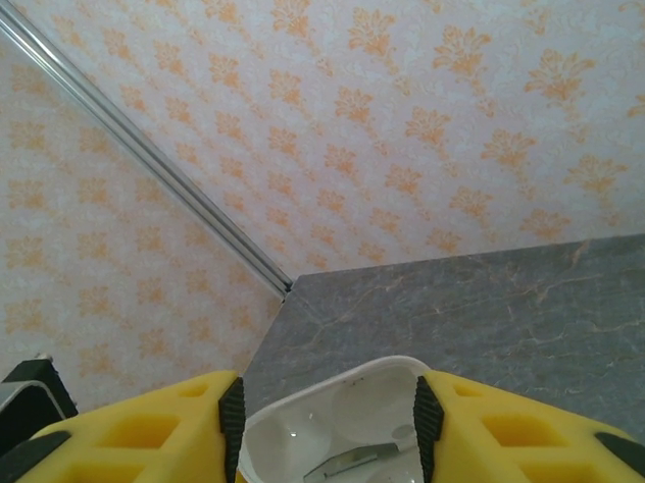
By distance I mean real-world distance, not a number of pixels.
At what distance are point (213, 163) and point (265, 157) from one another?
0.417 feet

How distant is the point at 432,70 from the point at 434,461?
0.418 metres

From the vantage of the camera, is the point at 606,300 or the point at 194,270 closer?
the point at 606,300

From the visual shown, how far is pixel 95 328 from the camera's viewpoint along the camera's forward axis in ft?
2.178

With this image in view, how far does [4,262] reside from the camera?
594 mm

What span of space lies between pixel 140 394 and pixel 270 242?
367 mm

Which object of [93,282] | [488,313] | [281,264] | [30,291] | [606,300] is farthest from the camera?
[281,264]

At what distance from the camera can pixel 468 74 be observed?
0.405 meters

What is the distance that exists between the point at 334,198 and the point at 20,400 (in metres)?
0.568

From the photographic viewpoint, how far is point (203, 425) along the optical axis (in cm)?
6.8

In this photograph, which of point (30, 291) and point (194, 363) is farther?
point (194, 363)

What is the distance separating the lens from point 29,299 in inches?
23.90

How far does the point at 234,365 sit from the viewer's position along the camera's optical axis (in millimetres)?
829

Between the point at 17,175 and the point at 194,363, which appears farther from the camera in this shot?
the point at 194,363

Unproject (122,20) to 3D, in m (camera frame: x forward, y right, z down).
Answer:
(0.553, -0.278, -0.308)

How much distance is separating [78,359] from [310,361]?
0.373 m

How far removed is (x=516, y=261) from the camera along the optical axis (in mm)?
536

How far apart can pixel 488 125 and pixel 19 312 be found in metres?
0.697

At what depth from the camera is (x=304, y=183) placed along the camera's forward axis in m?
0.649

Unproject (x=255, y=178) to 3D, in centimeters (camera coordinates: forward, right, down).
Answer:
(69.6, -11.6, -10.9)

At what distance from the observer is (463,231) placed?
1.879 feet

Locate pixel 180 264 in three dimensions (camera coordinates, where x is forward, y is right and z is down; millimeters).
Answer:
(781, -277, 45)

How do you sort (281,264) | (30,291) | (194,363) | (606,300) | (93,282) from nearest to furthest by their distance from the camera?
1. (606,300)
2. (30,291)
3. (93,282)
4. (194,363)
5. (281,264)
